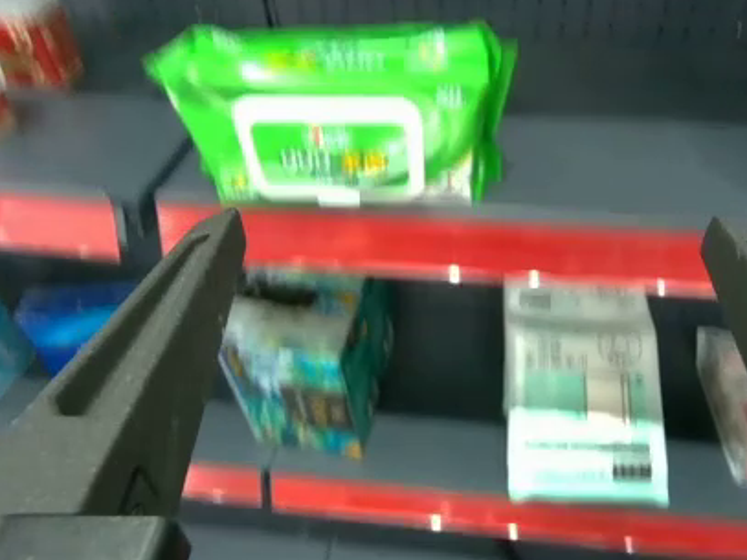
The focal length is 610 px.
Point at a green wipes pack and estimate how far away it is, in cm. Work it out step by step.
Location: (342, 116)
Edges: (183, 116), (500, 113)
Apparent span = √((500 − 183)² + (116 − 113)²) = 317 px
Actual span ≈ 19.3 cm
Depth = focal length × actual span / apparent span = 610 × 19.3 / 317 = 37.1 cm
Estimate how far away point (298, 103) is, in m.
0.348
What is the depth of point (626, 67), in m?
0.561
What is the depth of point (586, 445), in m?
0.651
